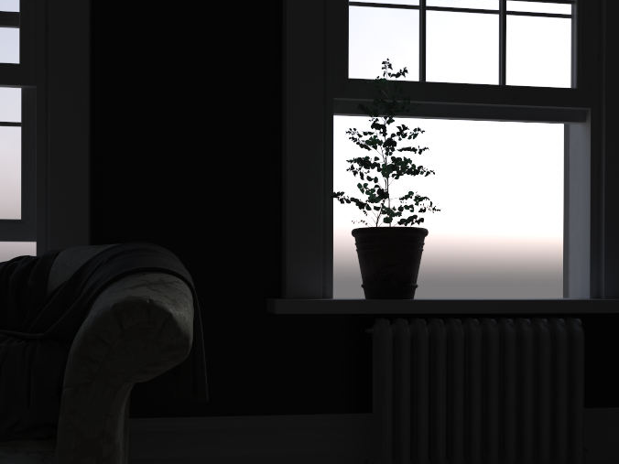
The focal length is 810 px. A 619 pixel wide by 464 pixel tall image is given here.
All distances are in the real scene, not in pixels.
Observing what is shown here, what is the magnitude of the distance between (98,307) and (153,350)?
0.79 ft

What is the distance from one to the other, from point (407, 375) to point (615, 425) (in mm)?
1361

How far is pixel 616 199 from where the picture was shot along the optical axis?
14.0ft

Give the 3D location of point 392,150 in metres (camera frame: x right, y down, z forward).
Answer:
(0.39, -0.38, 3.89)

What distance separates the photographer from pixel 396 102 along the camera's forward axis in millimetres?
3843

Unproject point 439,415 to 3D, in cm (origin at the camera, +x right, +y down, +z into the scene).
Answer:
(61, 86, 377)

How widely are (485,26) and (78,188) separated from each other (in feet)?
7.22

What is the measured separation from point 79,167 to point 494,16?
7.29 ft

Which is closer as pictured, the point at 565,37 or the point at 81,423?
the point at 81,423

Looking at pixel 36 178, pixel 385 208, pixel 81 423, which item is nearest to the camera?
pixel 81 423

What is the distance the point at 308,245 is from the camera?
395 centimetres

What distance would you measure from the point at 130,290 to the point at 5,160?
68.0 inches

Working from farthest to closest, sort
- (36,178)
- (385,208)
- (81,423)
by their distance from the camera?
1. (385,208)
2. (36,178)
3. (81,423)

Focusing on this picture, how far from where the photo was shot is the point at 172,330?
2.27 meters

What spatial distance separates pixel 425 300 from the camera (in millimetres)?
3881

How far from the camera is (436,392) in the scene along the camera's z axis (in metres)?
3.80

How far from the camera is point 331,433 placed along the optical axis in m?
4.03

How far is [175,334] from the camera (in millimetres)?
2280

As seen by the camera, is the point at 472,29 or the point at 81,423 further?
the point at 472,29

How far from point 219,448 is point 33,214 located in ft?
4.72

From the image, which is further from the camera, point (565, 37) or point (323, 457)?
point (565, 37)

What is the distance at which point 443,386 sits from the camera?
3773 mm

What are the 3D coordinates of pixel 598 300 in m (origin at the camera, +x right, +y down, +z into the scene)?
(1.43, 0.34, 4.05)
